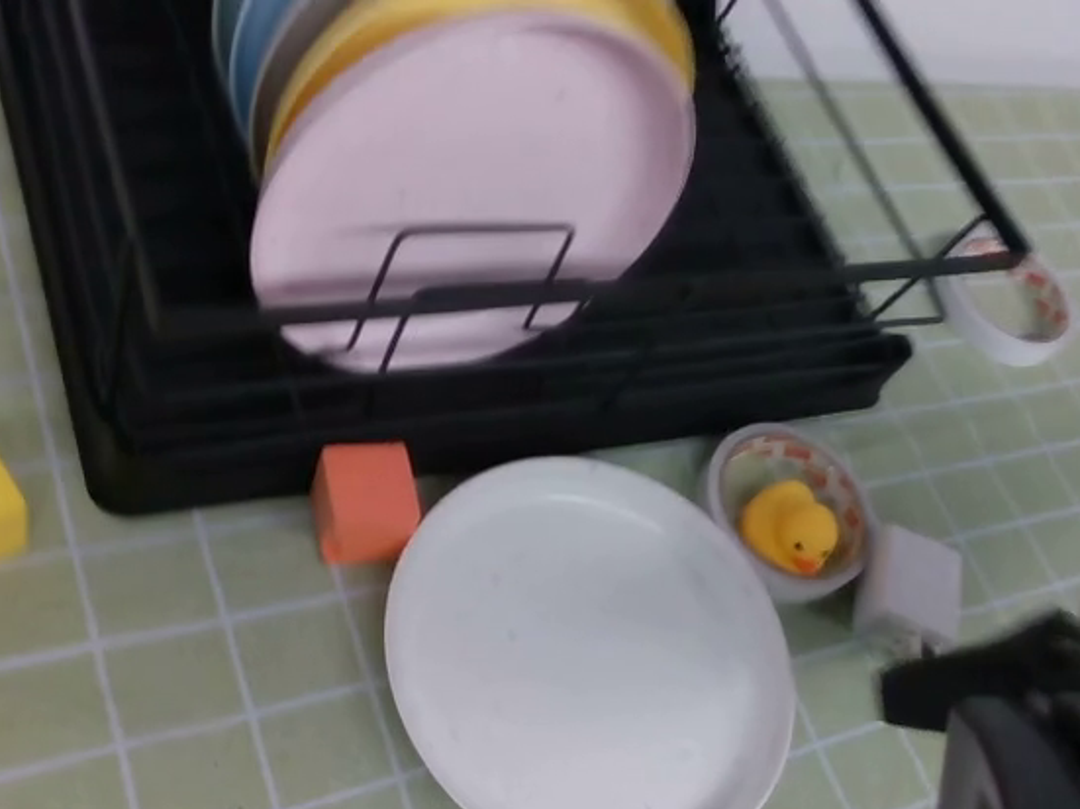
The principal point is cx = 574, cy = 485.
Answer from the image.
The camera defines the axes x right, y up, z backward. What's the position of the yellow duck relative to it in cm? (10.7, -2.1, -58.6)
